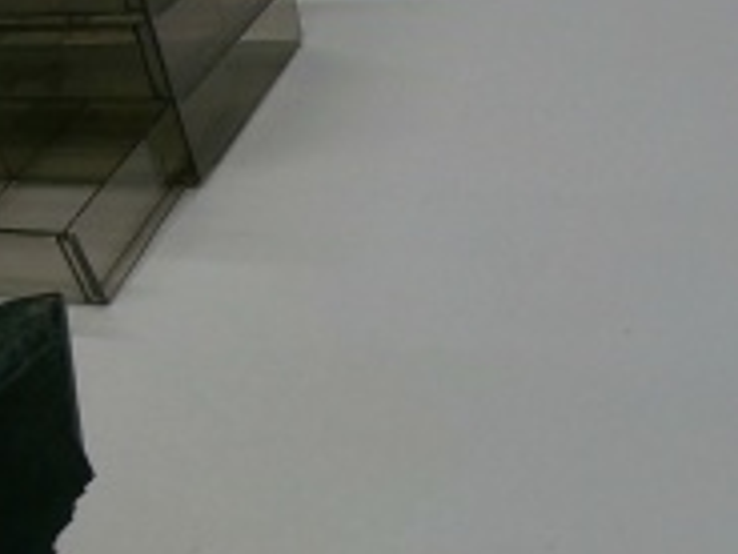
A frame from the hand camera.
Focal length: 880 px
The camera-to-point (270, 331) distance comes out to 0.275m.
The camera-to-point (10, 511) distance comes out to 0.075m.
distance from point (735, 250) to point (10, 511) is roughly 0.247m
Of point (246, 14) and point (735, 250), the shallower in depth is point (735, 250).
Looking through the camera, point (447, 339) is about 0.260m away.
